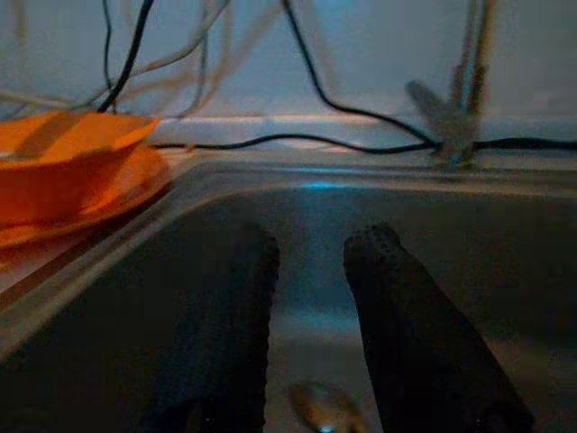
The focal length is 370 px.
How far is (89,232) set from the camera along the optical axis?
0.856ft

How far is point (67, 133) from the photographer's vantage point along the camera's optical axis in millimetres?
375

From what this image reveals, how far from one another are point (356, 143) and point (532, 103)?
0.172m

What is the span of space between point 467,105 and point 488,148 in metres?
0.072

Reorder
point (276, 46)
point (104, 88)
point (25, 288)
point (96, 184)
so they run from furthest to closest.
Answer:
point (104, 88) → point (276, 46) → point (96, 184) → point (25, 288)

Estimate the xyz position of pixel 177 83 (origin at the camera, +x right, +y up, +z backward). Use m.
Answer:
(-0.132, 0.158, -0.440)

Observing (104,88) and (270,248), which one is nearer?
(270,248)

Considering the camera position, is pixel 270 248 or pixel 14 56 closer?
pixel 270 248

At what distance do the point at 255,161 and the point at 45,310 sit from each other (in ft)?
0.791

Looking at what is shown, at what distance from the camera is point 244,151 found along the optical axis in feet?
1.392

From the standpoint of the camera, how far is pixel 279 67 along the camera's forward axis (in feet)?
1.318

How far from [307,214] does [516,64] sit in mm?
242

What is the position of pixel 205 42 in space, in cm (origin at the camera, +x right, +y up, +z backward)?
(-9.1, 19.3, -40.8)

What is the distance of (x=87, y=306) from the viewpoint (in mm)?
221

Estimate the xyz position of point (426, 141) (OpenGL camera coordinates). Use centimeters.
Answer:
(14.2, 7.3, -36.5)

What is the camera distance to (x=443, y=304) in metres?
0.067

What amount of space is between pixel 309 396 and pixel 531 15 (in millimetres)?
391

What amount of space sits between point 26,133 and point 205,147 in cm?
18.3

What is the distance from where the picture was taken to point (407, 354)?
6.4 centimetres

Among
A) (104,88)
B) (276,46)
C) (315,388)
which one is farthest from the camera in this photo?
(104,88)

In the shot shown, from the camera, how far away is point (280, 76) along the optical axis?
406 mm

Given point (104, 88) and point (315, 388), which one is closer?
point (315, 388)

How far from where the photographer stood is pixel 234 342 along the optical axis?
0.203ft
